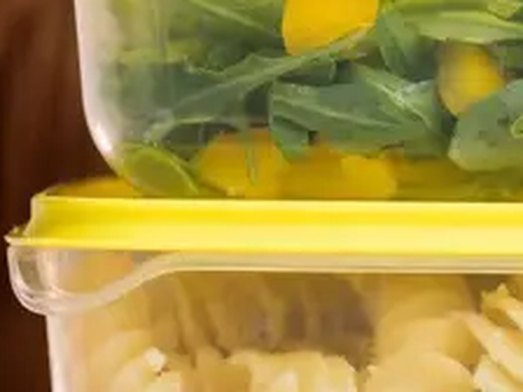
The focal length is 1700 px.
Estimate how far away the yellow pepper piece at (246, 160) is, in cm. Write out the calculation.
Edge pixels: (192, 164), (289, 164)
Physical span ≈ 2.3 cm
Span in pixels = 289 − 192 = 97 px
Distance = focal length × physical span ÷ span in pixels = 1700 × 2.3 ÷ 97 = 40.3 cm
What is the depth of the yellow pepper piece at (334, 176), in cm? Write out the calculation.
Edge pixels: (286, 171), (396, 174)
Physical span ≈ 2.6 cm
Span in pixels = √((396 − 286)² + (174 − 171)²) = 110 px
Distance = focal length × physical span ÷ span in pixels = 1700 × 2.6 ÷ 110 = 40.2 cm
